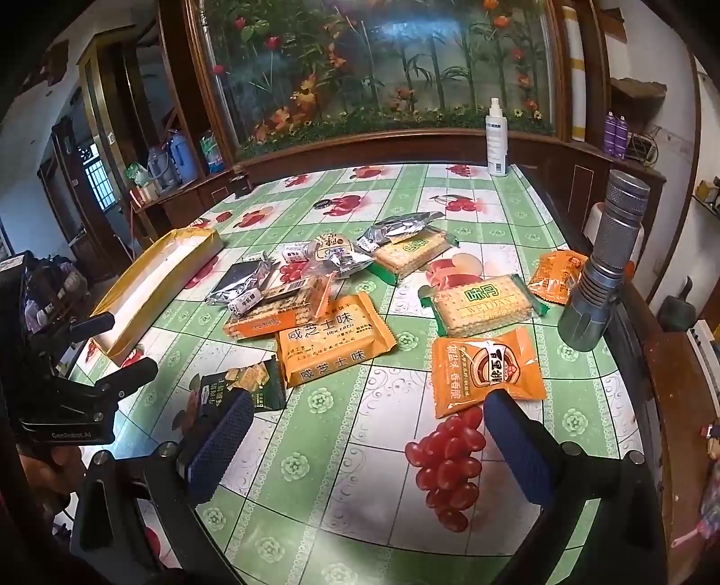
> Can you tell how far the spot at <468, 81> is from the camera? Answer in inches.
Around 35 in.
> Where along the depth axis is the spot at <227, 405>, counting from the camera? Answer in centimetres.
Around 9 cm.
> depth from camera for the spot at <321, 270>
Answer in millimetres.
Around 286 mm.
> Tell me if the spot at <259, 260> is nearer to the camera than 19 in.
Yes.
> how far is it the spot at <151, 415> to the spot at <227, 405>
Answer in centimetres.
Around 23 cm.
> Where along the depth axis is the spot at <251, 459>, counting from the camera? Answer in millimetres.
Around 179 mm.
